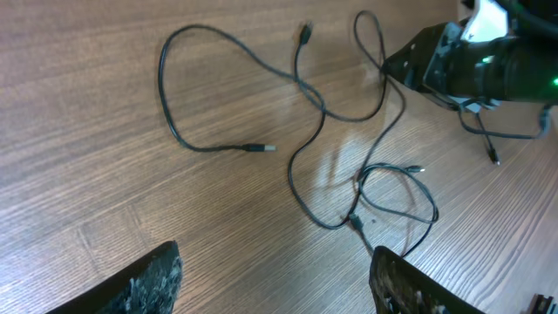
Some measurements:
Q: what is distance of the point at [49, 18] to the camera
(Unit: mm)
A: 222
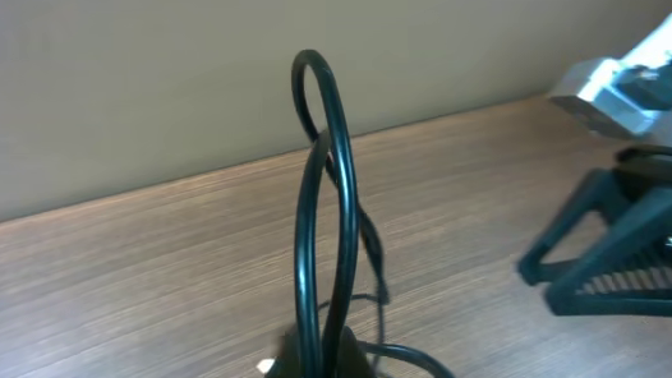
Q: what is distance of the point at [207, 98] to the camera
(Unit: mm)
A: 451
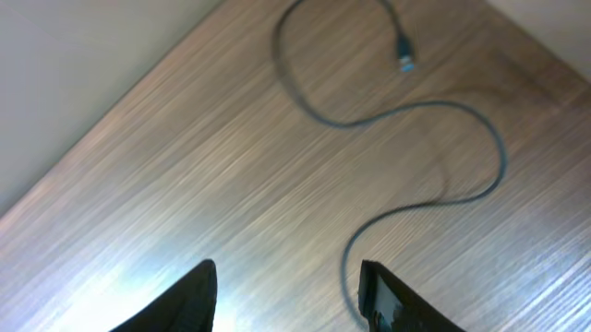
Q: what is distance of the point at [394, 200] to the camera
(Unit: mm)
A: 337
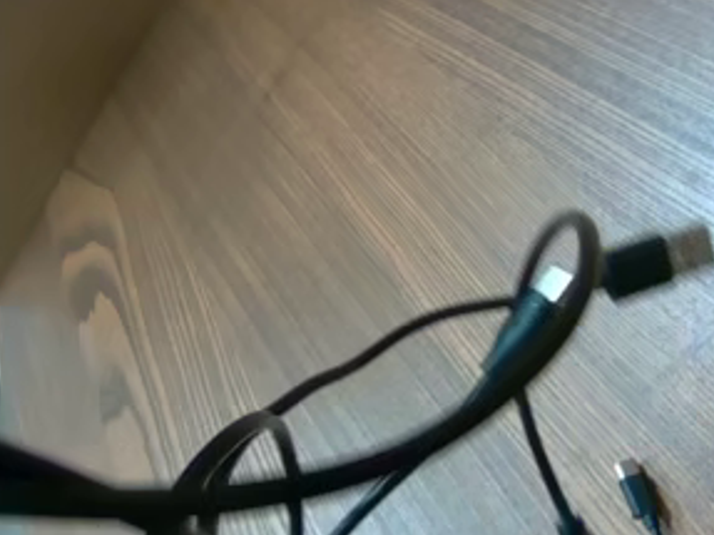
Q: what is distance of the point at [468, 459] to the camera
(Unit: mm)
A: 372
